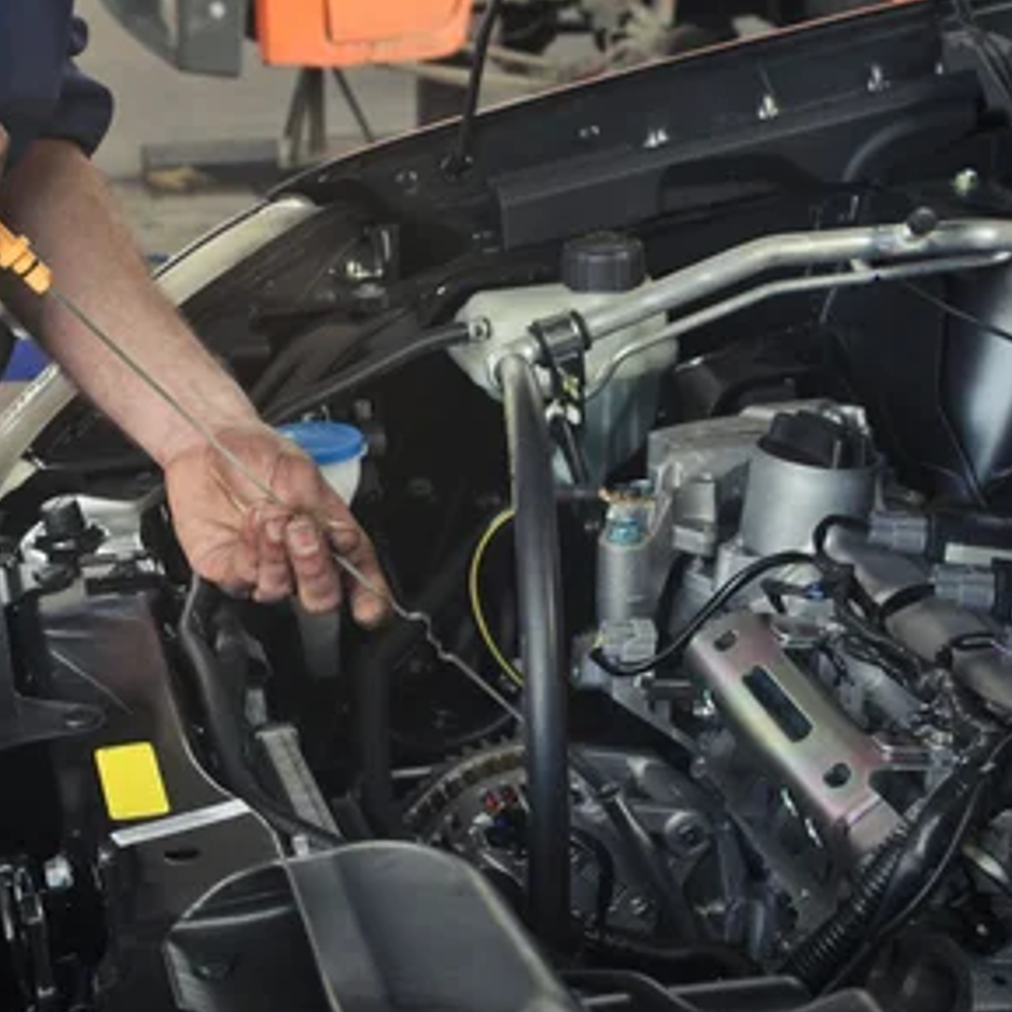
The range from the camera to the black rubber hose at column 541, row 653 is 137.5 cm.
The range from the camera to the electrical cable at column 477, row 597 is 178.4 cm.
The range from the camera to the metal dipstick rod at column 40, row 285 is 151.1 cm.
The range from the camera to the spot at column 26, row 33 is 159.0 cm.
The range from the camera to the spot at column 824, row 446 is 165.3 cm.
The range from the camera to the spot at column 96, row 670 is 153.9 cm.
